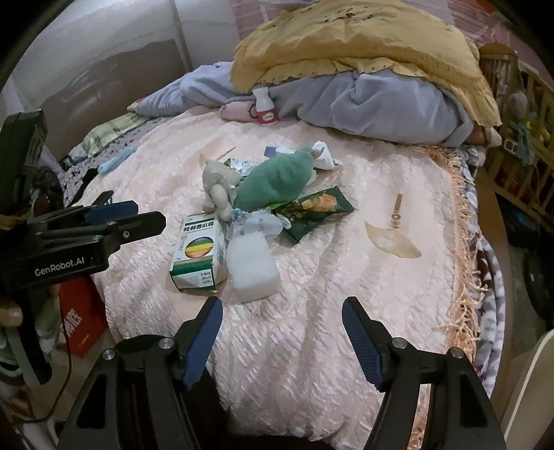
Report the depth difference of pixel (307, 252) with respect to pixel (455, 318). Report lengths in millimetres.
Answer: approximately 91 millimeters
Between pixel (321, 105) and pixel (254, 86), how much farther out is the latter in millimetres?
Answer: approximately 105 millimeters
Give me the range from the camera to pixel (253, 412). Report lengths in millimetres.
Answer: approximately 135 millimeters
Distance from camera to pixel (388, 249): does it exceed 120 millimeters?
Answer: yes
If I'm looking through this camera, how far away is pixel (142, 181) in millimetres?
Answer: approximately 434 millimeters
